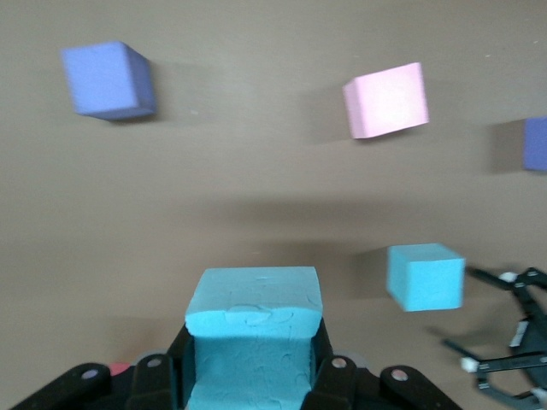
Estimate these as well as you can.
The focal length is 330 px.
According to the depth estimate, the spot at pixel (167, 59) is 36cm from the camera.
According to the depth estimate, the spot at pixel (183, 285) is 41cm from the camera.
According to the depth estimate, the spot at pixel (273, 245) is 41cm from the camera.
